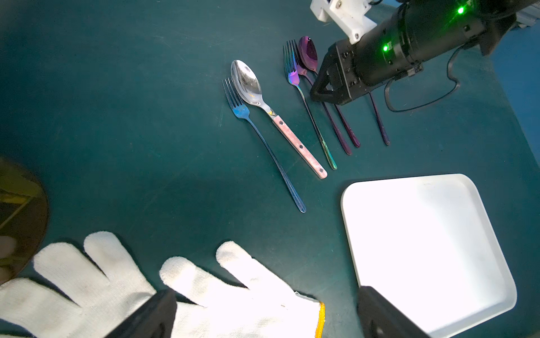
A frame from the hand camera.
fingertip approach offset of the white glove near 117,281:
6.5 centimetres
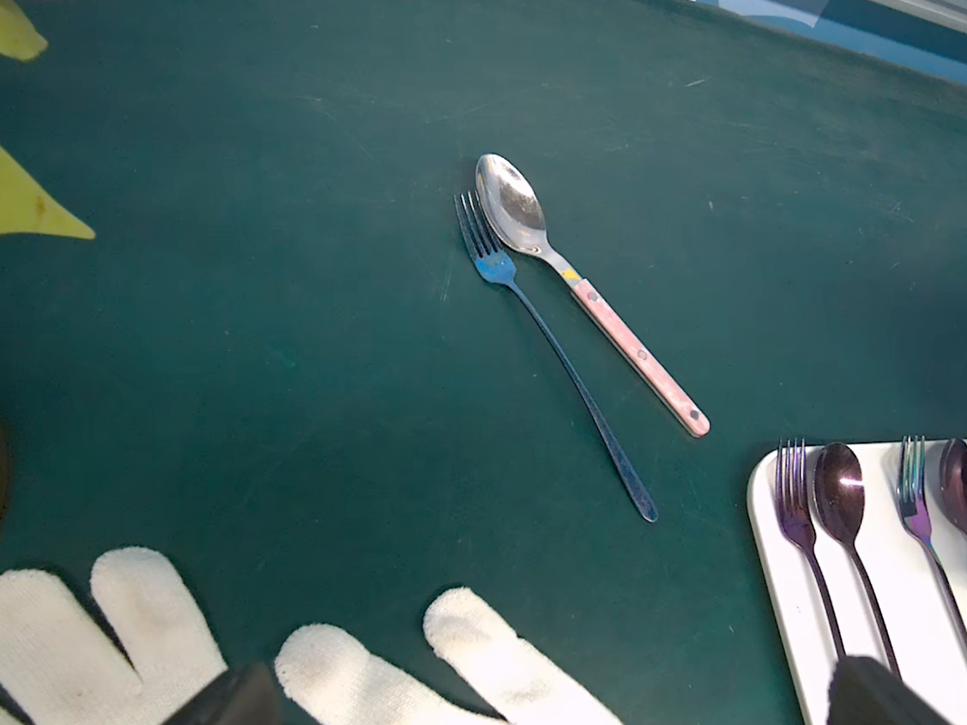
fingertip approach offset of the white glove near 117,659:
7.8 centimetres
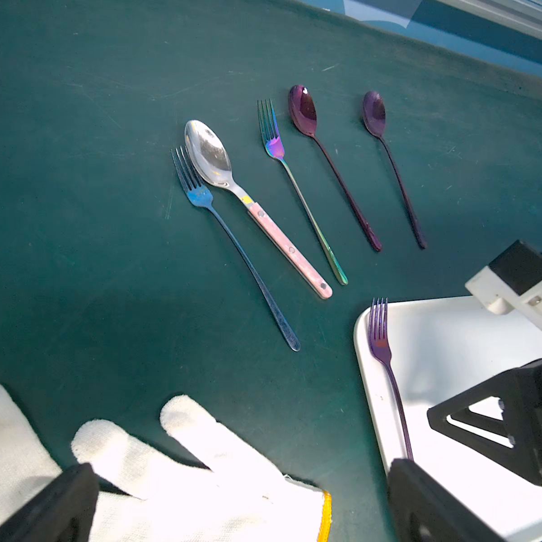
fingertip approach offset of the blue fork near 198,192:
23.9 centimetres
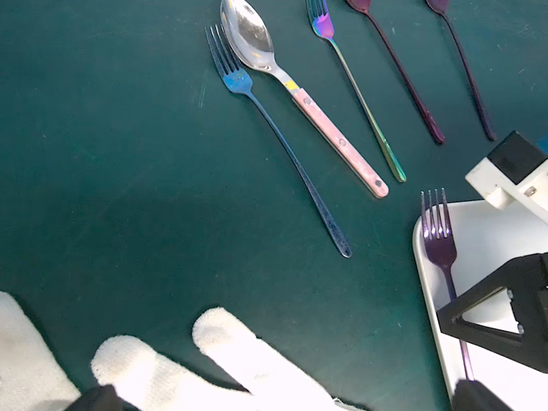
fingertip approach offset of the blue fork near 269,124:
22.1 centimetres
